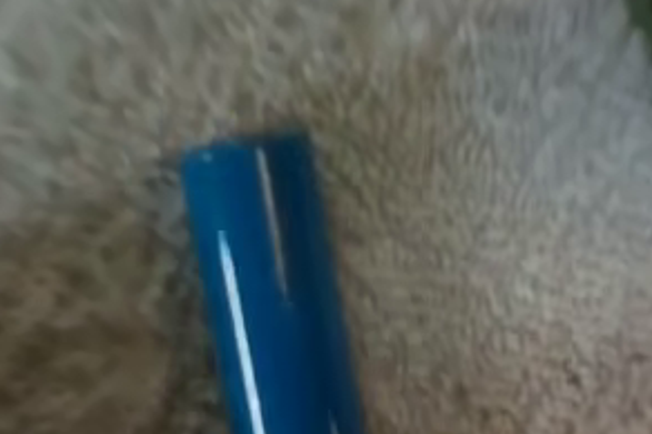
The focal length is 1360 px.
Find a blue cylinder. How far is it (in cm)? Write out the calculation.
Position in the image: (251, 191)
Edges: (224, 393), (351, 369)
Size in pixels = √((351 - 224)² + (393 - 369)²) = 129 px
Actual size ≈ 1.6 cm
Distance from the camera = focal length × actual size / size in pixels = 1360 × 1.6 / 129 = 16.9 cm
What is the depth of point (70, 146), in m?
0.182
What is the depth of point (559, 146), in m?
0.178
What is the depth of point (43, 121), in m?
0.182
